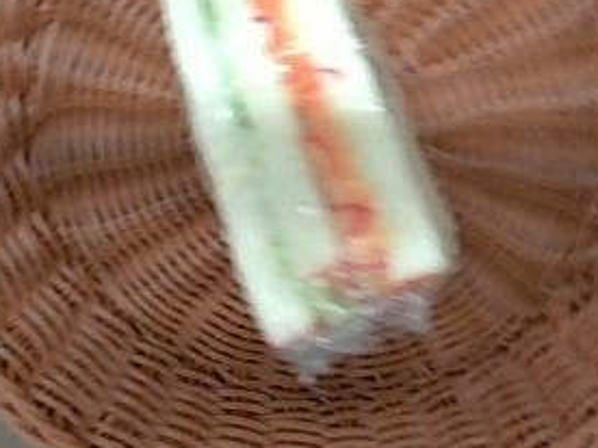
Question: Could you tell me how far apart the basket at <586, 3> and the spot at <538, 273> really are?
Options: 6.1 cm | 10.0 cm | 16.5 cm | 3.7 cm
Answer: 10.0 cm

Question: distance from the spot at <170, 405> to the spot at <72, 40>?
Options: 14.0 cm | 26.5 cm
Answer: 14.0 cm

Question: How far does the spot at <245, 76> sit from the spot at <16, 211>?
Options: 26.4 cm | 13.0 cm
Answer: 13.0 cm

